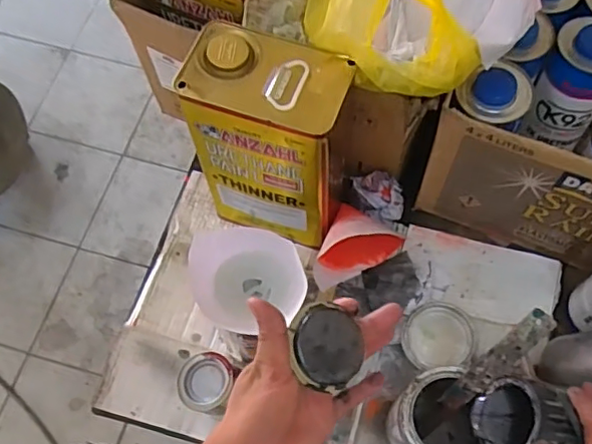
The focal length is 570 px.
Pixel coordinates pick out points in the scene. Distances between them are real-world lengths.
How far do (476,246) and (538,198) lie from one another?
0.413 ft

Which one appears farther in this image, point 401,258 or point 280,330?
point 401,258

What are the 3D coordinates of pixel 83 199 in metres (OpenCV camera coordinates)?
(-0.574, -0.053, 1.607)

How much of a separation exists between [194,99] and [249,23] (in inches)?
4.62

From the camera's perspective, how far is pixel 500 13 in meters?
0.577

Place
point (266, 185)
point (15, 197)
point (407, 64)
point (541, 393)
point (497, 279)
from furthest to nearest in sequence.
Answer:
point (15, 197) → point (497, 279) → point (266, 185) → point (407, 64) → point (541, 393)

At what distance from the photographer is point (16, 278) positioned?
1491 mm

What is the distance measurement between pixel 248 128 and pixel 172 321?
280 millimetres

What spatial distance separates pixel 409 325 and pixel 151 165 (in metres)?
1.124

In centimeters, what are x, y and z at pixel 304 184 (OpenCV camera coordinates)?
(1.1, -3.9, 63.9)

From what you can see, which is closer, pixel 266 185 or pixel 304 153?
pixel 304 153

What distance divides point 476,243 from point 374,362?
0.219 metres

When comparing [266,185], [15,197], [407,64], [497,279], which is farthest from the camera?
[15,197]

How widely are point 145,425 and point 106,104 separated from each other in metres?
1.283

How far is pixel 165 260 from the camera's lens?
2.513 feet

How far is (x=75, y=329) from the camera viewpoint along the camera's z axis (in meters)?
1.434

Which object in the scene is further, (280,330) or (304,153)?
(304,153)

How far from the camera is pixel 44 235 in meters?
1.538

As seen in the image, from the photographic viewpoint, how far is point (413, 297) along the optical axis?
0.729m

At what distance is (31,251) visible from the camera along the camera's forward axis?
59.55 inches

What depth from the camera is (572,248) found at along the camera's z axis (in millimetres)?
728

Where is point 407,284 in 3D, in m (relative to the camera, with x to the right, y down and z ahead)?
(0.148, 0.083, 0.737)

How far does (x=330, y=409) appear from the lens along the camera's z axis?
0.424 m
